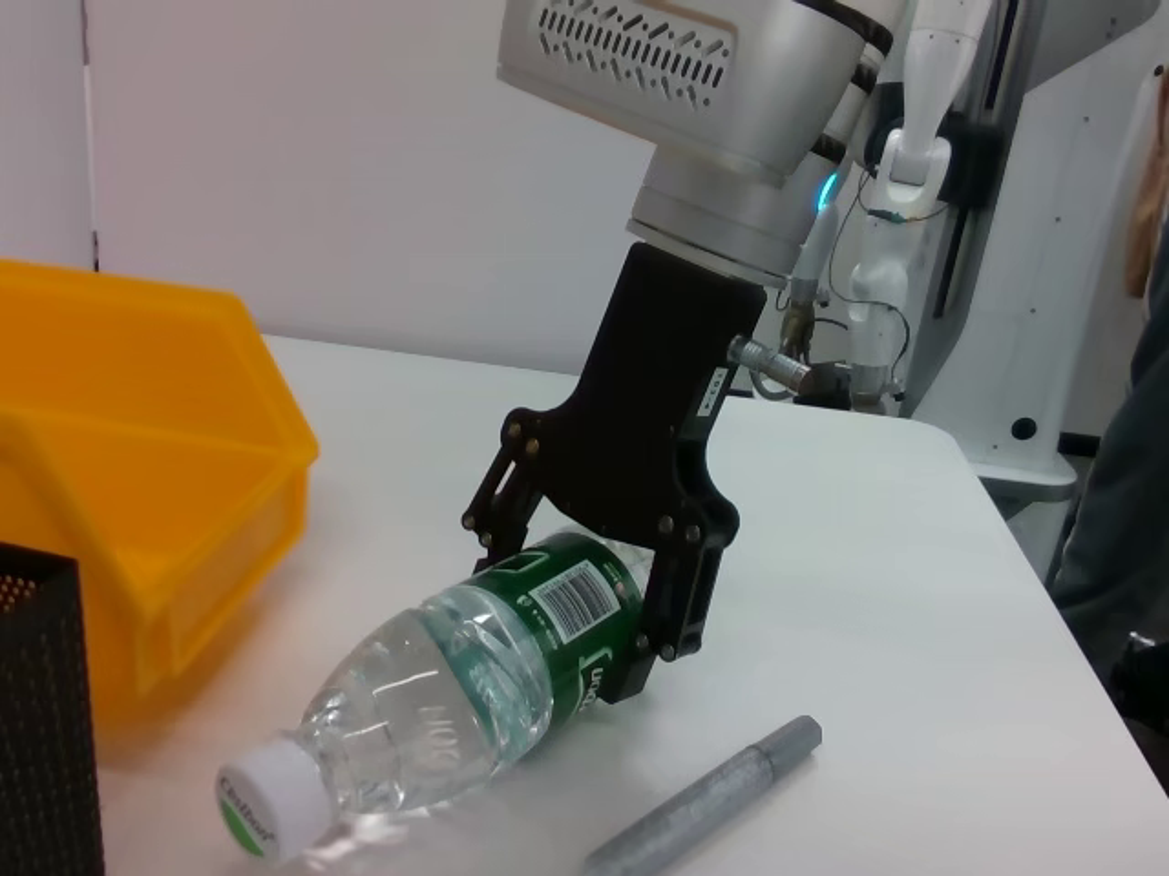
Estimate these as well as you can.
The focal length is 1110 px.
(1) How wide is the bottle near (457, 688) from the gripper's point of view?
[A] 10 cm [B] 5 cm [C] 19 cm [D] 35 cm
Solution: [B] 5 cm
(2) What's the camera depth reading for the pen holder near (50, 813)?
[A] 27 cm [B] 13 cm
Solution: [A] 27 cm
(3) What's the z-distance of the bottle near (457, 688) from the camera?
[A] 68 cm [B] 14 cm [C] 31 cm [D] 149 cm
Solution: [C] 31 cm
